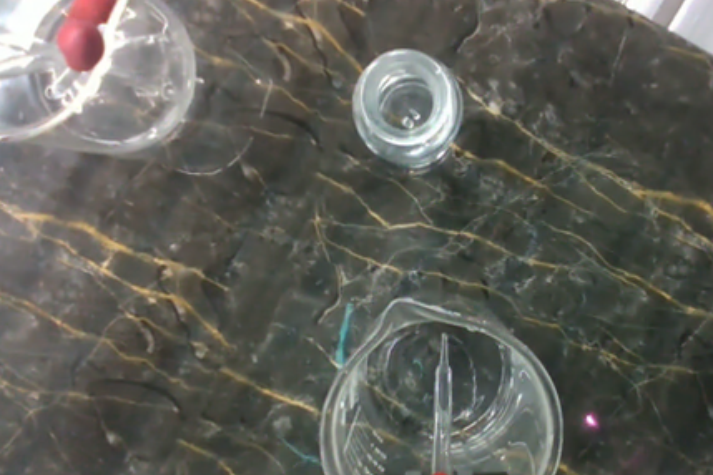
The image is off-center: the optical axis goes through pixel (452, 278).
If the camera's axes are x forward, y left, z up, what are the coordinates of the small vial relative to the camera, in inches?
(14.0, 0.8, 3.4)

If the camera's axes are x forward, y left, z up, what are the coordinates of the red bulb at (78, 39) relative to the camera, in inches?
(9.1, 4.5, 2.9)

